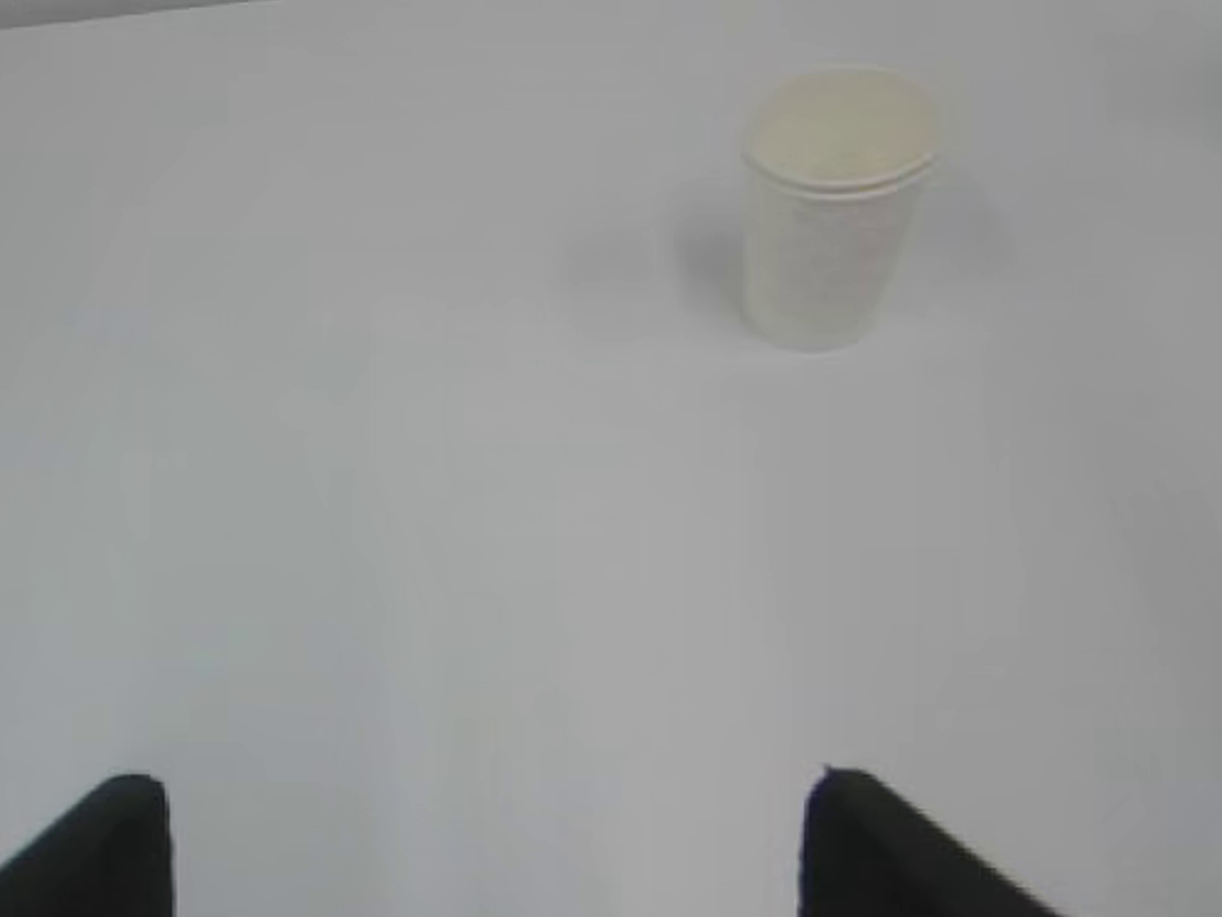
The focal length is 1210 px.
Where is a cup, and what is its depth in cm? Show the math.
Location: (839, 143)
Endpoints: (839, 67), (839, 345)
Apparent span = 345 − 67 = 278 px
True span ≈ 10.1 cm
Distance = focal length × true span / apparent span = 1210 × 10.1 / 278 = 44.0 cm
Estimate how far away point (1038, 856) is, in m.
0.347
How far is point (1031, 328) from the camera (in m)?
0.478
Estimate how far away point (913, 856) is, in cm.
9.7
